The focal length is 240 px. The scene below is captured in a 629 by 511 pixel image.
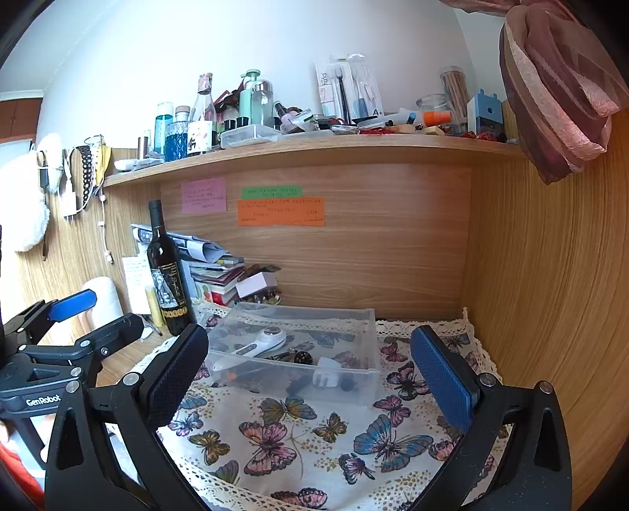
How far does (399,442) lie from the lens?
0.710ft

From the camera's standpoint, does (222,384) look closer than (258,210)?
Yes

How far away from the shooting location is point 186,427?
240 mm

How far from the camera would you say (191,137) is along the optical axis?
12.92 inches

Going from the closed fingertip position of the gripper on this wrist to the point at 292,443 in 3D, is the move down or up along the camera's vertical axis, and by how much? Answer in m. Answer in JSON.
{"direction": "down", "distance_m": 0.186}

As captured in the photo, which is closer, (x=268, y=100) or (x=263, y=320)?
(x=268, y=100)

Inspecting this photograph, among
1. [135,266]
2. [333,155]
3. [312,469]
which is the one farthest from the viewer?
[135,266]

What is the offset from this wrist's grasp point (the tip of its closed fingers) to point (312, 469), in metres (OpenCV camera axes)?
(0.003, 0.196, 0.066)

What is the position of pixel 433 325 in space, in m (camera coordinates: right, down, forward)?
(0.250, 0.129, 0.429)

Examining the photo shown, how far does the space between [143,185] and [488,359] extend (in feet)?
2.746

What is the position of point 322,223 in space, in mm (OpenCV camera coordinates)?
(30, -79, 513)

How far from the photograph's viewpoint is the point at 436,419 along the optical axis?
0.232m

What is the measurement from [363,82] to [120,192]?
1.954 feet

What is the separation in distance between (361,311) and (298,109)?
394 mm

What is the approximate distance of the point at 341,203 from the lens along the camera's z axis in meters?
0.491

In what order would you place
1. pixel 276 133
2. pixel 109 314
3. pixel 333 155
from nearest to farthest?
pixel 276 133, pixel 333 155, pixel 109 314

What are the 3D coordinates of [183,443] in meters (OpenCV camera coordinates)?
(-0.159, 0.232, 0.212)

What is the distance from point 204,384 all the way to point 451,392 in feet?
1.216

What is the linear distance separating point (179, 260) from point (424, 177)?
52.7cm

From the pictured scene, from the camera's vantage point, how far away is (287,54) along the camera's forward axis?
0.422 meters

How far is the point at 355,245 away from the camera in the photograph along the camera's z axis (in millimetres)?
510

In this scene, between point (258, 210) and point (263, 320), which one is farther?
point (258, 210)

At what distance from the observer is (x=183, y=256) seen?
1.614 ft

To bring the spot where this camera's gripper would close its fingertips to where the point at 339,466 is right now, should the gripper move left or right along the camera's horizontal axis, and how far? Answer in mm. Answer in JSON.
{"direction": "right", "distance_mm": 34}

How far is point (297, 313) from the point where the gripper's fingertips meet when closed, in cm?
33.2

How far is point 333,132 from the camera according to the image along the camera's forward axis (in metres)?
0.266

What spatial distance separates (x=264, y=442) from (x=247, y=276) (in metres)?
0.343
